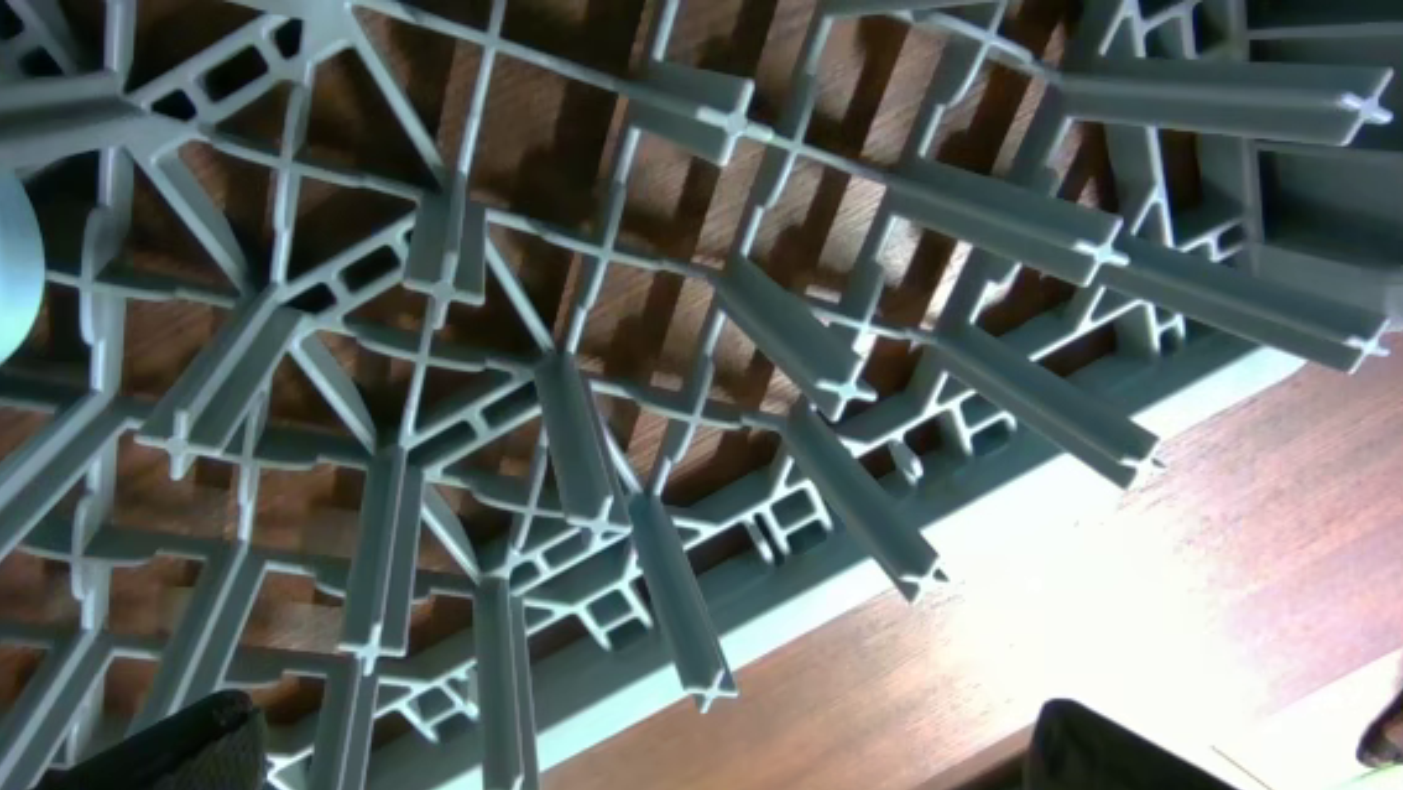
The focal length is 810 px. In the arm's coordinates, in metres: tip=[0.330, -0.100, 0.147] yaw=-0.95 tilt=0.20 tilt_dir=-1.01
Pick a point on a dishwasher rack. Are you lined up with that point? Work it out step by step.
Dishwasher rack: pixel (550, 424)
Going straight down, the gripper lands at: (559, 427)
Gap right in the picture ≈ -0.001 m
Gap up in the picture ≈ -0.005 m
Picture right, in the arm's axes = (cos(yaw), sin(yaw)) = (cos(-0.95), sin(-0.95)) = (0.582, -0.813)
Picture up, in the arm's axes = (-sin(yaw), cos(yaw)) = (0.813, 0.582)
Move = gap right × picture right + gap up × picture up = -0.001 × (0.582, -0.813) + (-0.005) × (0.813, 0.582) = (-0.005, -0.002) m
Goal = tip + move = (0.330, -0.100) + (-0.005, -0.002) = (0.325, -0.102) m
Distance to move = √((-0.005)² + (-0.002)²) = 0.005 m
Lined up (within 0.02 m)? 0.005 < 0.02, so yes
